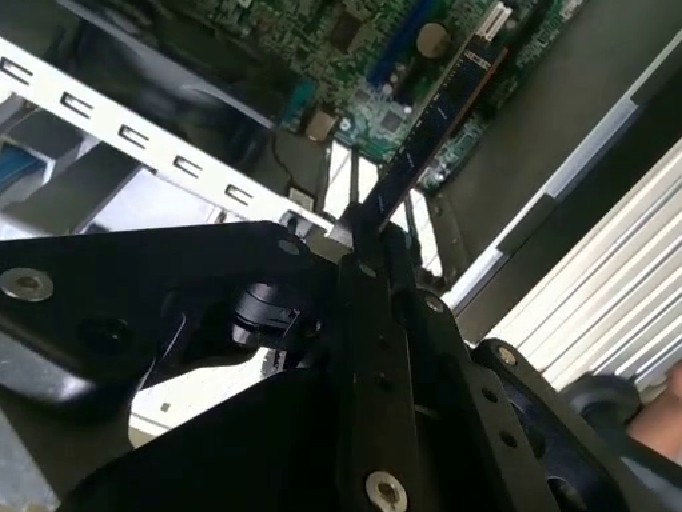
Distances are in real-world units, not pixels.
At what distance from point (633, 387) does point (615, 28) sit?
0.35 m

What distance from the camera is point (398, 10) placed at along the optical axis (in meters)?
0.32

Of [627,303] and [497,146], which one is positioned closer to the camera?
[497,146]

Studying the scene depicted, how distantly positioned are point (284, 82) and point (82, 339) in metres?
0.22

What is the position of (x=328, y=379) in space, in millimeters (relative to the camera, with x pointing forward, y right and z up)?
(88, -2, -20)

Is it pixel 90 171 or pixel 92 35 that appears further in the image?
pixel 90 171

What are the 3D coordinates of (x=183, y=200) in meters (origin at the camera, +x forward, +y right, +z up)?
(0.394, -0.117, 0.041)

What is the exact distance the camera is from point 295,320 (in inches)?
4.29

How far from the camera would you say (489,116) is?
1.138 ft

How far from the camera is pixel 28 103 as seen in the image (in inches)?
11.24

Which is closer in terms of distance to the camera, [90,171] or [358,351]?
[358,351]

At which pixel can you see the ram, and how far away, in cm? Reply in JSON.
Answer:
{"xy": [439, 115], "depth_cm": 14.4}

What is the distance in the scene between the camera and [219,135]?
0.716 feet

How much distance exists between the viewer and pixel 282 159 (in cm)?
26.3

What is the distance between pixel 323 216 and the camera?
8.66 inches

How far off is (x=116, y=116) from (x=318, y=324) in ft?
0.43

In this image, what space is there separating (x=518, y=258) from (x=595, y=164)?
49 mm

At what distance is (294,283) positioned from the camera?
105 mm
